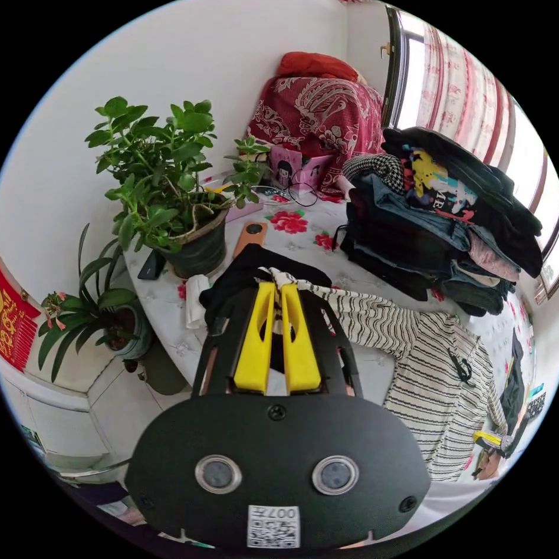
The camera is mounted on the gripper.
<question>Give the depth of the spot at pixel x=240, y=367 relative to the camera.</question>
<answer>6.5 cm</answer>
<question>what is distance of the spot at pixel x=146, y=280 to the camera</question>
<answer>39.6 cm</answer>
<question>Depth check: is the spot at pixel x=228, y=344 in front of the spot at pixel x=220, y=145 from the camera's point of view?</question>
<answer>yep</answer>
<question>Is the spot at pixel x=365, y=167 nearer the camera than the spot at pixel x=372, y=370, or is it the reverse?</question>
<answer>the spot at pixel x=372, y=370</answer>
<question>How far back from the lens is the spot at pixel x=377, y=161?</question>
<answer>30.6 cm</answer>
